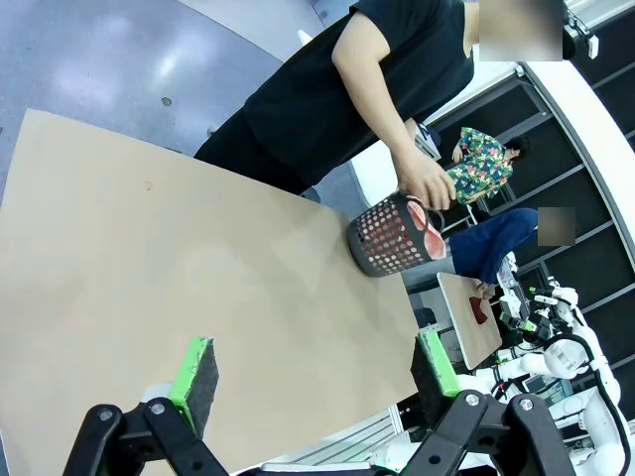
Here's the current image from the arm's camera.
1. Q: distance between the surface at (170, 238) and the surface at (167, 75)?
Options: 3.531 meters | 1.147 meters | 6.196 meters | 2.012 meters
2.012 meters
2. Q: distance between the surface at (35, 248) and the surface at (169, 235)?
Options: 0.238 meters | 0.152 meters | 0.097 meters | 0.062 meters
0.238 meters
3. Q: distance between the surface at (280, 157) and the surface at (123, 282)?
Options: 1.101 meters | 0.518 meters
0.518 meters
